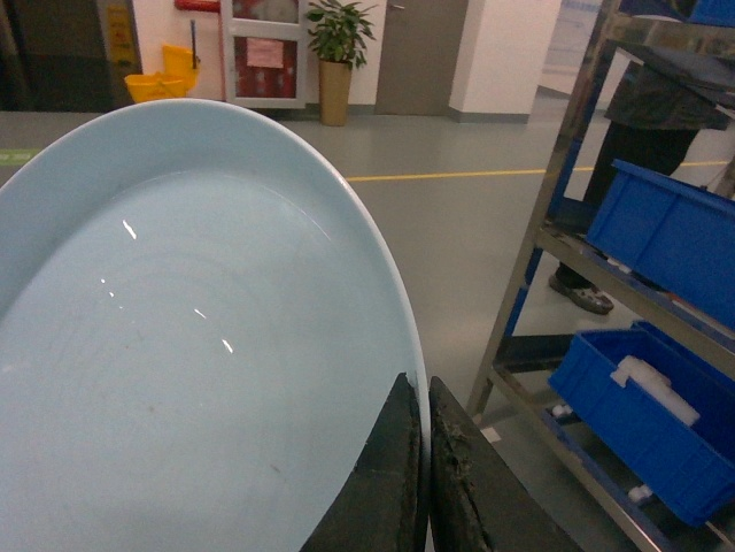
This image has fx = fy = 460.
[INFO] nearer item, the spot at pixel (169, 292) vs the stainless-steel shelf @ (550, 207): The spot at pixel (169, 292).
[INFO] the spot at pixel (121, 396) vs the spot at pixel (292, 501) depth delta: 2.2 cm.
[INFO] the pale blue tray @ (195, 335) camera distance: 13.1 cm.
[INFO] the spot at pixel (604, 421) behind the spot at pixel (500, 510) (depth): 101.8 cm.
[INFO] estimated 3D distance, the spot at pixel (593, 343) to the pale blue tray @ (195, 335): 125.5 cm.
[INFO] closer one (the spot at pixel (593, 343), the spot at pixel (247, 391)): The spot at pixel (247, 391).
